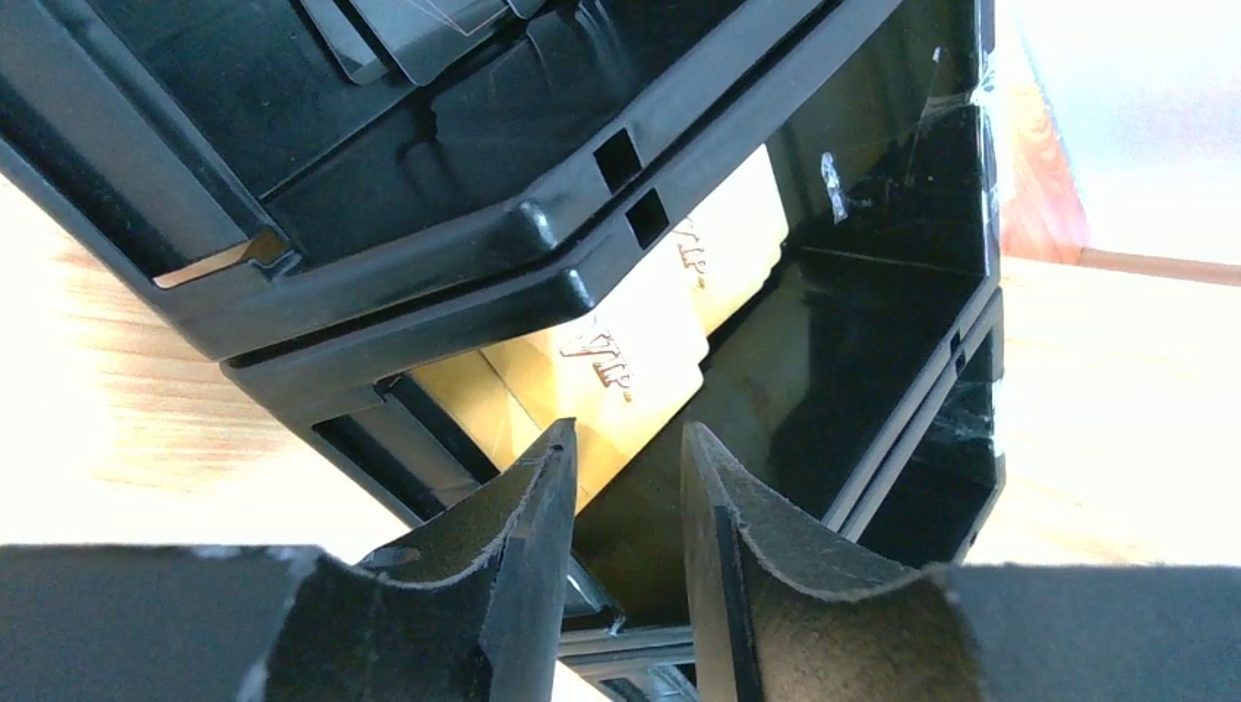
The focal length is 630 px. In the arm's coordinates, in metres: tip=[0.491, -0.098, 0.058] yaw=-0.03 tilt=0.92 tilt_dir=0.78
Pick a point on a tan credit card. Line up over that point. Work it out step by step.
Tan credit card: pixel (600, 369)
Where the gripper would land: (538, 393)
Gap right in the picture ≈ 0.024 m
Gap up in the picture ≈ 0.002 m
Picture right, in the arm's axes = (cos(yaw), sin(yaw)) = (cos(-0.03), sin(-0.03)) = (1.000, -0.030)
Picture up, in the arm's axes = (-sin(yaw), cos(yaw)) = (0.030, 1.000)
Move = gap right × picture right + gap up × picture up = 0.024 × (1.000, -0.030) + 0.002 × (0.030, 1.000) = (0.024, 0.001) m
Goal = tip + move = (0.491, -0.098) + (0.024, 0.001) = (0.515, -0.097) m
Distance to move = √(0.024² + 0.001²) = 0.024 m
Lined up before moving (within 0.02 m)? 0.024 ≥ 0.02, so no
